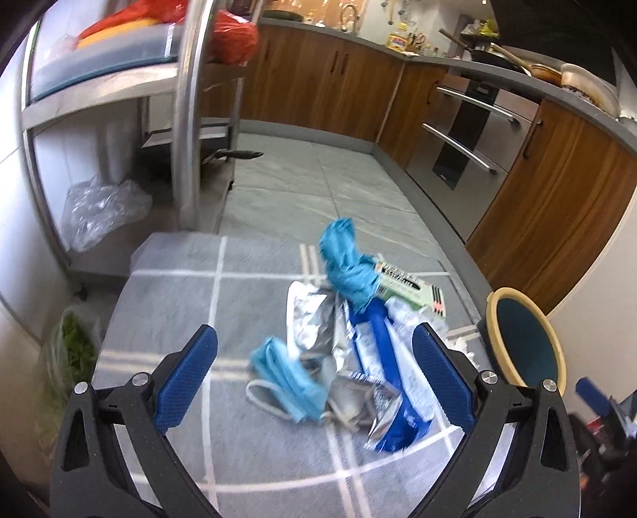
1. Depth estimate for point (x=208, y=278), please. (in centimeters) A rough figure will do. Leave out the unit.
28
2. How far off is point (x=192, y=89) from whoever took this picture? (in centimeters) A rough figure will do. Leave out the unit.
20
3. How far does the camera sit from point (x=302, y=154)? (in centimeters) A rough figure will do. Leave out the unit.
128
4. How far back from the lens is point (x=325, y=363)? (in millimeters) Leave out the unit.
213
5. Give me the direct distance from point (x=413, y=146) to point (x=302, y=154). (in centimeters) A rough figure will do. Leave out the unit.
61
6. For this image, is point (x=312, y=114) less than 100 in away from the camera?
Yes.
